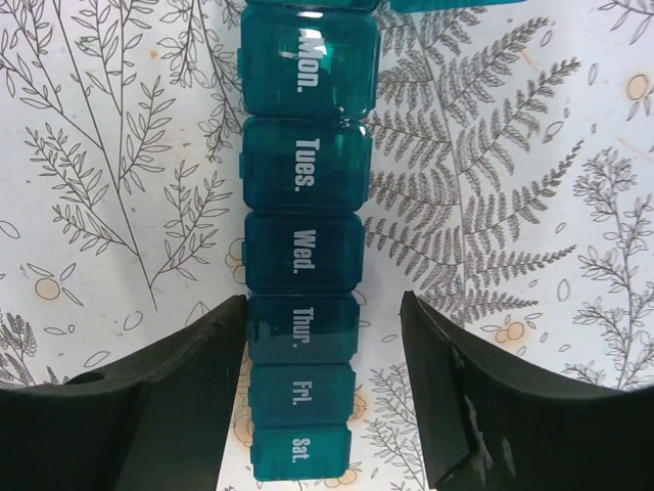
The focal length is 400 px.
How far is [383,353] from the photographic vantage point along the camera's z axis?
17.7 centimetres

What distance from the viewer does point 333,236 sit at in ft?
0.433

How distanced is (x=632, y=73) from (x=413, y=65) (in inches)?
3.22

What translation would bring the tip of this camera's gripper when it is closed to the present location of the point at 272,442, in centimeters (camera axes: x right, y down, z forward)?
(-2.0, 5.5, 0.4)

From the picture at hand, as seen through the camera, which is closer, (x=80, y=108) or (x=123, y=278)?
(x=80, y=108)

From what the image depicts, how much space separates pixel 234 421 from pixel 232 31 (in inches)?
6.30

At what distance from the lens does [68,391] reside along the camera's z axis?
0.057 m

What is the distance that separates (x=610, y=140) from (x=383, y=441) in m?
0.163

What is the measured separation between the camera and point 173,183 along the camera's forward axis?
0.145 metres

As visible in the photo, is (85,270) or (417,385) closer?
(417,385)

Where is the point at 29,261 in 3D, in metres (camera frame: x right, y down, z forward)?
(-0.113, 0.004, 0.150)

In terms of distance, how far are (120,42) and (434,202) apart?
12.2cm

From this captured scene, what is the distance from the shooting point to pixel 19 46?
0.416 feet

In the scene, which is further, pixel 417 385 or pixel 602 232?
pixel 602 232

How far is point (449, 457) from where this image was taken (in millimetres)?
92

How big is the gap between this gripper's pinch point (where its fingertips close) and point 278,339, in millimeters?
21

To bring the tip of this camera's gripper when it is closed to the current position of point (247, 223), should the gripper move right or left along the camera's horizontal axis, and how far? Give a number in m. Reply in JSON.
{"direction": "left", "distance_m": 0.024}

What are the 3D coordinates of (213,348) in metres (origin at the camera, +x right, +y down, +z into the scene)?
(-0.030, 0.026, 0.105)

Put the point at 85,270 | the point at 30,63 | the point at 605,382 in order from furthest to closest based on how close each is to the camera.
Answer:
the point at 605,382 → the point at 85,270 → the point at 30,63

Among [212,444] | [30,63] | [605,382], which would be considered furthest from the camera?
[605,382]

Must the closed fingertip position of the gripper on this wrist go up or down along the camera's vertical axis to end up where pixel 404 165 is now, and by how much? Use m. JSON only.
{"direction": "up", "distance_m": 0.051}

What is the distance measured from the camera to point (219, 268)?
158 millimetres

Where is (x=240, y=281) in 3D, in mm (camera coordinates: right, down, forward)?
(-35, 13, 160)

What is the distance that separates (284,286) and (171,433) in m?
0.065

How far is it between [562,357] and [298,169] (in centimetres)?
15.4

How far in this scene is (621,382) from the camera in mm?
194

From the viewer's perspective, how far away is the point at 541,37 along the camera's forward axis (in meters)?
0.138
